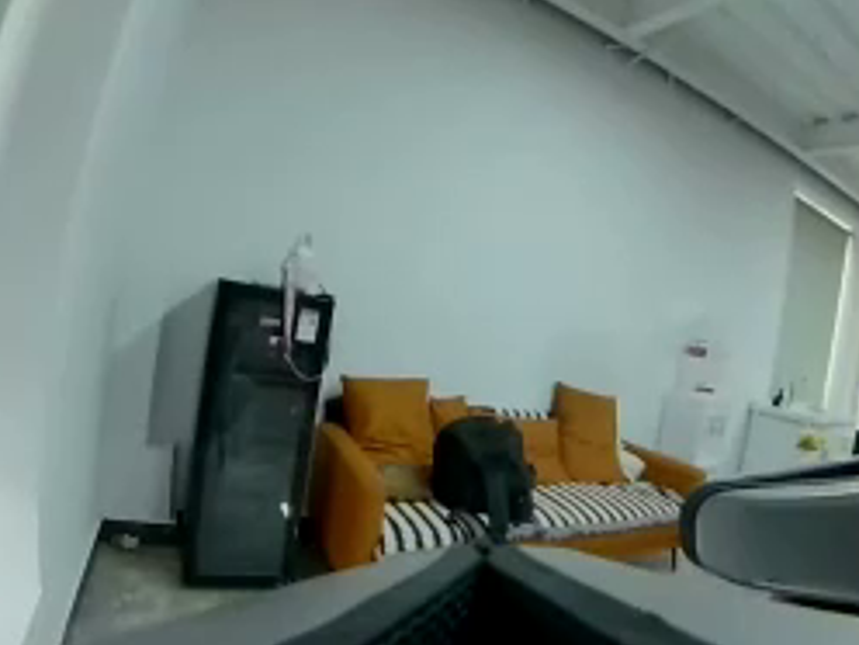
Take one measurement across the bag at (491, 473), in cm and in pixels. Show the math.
Actual size ≈ 33.3 cm
Opposite edges: (431, 473), (528, 473)
Size in the image = 528 − 431 = 97 px
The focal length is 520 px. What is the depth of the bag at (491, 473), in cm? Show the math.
Distance from the camera = focal length × actual size / size in the image = 520 × 33.3 / 97 = 178.5 cm
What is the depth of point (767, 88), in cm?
288.3
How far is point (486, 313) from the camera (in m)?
2.311
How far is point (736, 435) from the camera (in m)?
3.248
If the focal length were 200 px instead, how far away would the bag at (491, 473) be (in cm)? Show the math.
Distance from the camera = focal length × actual size / size in the image = 200 × 33.3 / 97 = 68.7 cm
